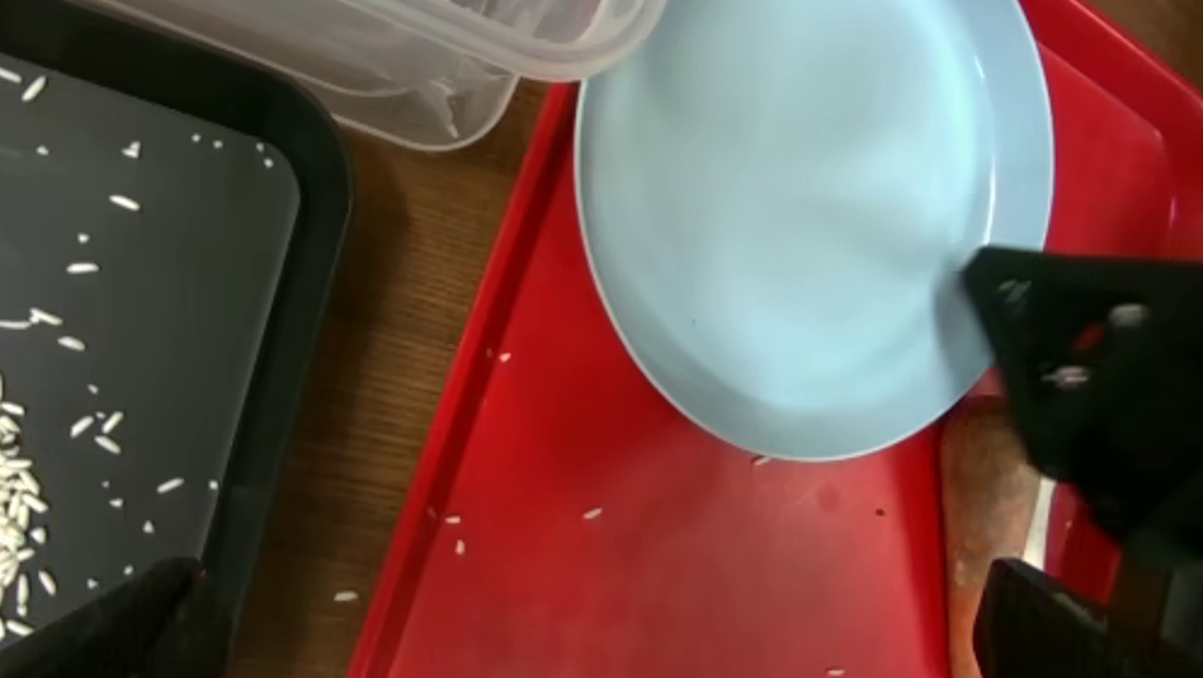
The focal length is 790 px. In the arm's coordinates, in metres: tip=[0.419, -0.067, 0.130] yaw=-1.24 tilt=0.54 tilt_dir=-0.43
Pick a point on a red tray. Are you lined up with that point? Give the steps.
Red tray: pixel (640, 630)
Where the gripper would land: (408, 404)
Gap right in the picture ≈ 0.074 m
Gap up in the picture ≈ -0.079 m
Picture right, in the arm's axes = (cos(yaw), sin(yaw)) = (cos(-1.24), sin(-1.24)) = (0.325, -0.946)
Picture up, in the arm's axes = (-sin(yaw), cos(yaw)) = (0.946, 0.325)
Move = gap right · picture right + gap up · picture up = 0.074 · (0.325, -0.946) + (-0.079) · (0.946, 0.325) = (-0.051, -0.096) m
Goal = tip + move = (0.419, -0.067) + (-0.051, -0.096) = (0.368, -0.163) m
Length of the move = √((-0.051)² + (-0.096)²) = 0.109 m
Lined up (within 0.02 m)? 0.109 ≥ 0.02, so no
